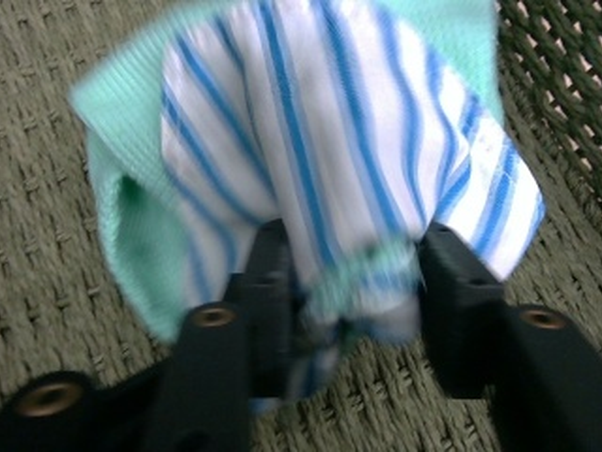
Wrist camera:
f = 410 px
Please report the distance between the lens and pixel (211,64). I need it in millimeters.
97 millimeters.

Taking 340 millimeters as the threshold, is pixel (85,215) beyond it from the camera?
No.

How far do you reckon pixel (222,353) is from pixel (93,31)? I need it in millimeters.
176 millimeters.

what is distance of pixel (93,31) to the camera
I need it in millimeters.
180 millimeters.

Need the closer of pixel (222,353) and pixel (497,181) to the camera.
Pixel (222,353).

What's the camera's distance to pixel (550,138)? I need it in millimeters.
174 millimeters.

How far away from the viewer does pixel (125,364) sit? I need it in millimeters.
147 millimeters.

